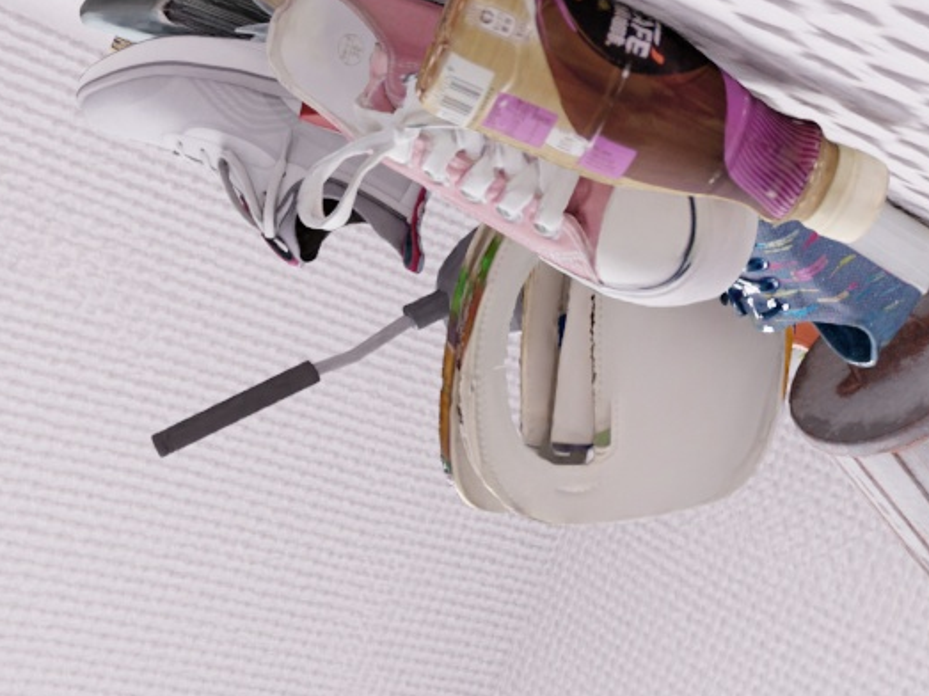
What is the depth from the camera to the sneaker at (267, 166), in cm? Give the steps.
Edges: (105, 56), (419, 271)
Actual span across the line of sight ≈ 23.0 cm
Span in pixels = sqrt((419 - 105)^2 + (271 - 56)^2) = 381 px
Focal length ≈ 1630 px
Depth = focal length * actual span / span in pixels = 1630 * 23.0 / 381 = 98.4 cm
